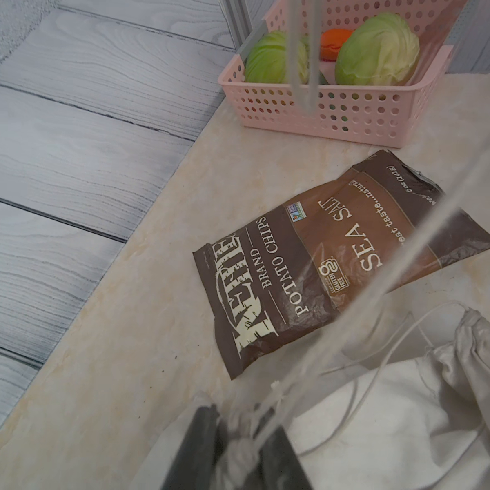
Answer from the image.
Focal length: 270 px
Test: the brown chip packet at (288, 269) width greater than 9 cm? Yes.
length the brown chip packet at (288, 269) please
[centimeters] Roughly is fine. Roughly 25 cm.
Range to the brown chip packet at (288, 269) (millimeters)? Roughly 273 mm.
